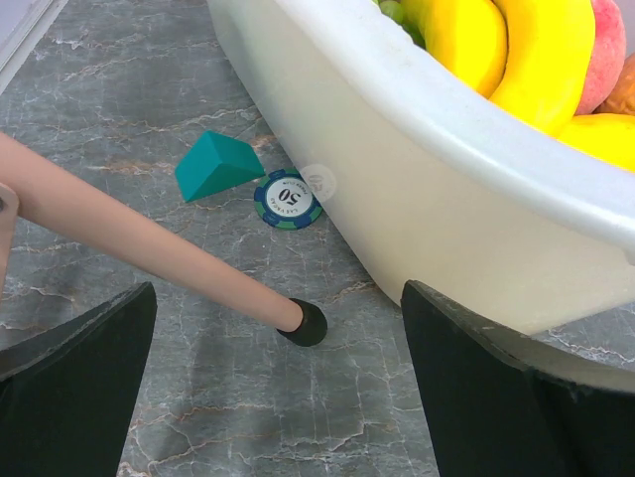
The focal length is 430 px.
What depth does the camera see the poker chip at (288, 199) at?
A: 12.1 cm
B: 24.1 cm
B
What's the z-distance of pixel (80, 349) from the camera?
A: 42.3 cm
B: 9.0 cm
C: 19.5 cm
B
Say the depth of the pink stand leg at (155, 248).
A: 10.9 cm
B: 6.6 cm
A
For pixel (107, 290) and pixel (88, 25), whose distance to the camera is larger?
A: pixel (88, 25)
B: pixel (107, 290)
A
Between the teal wedge at (216, 164) and pixel (312, 317), which is at greater depth?
A: the teal wedge at (216, 164)
B: pixel (312, 317)
A
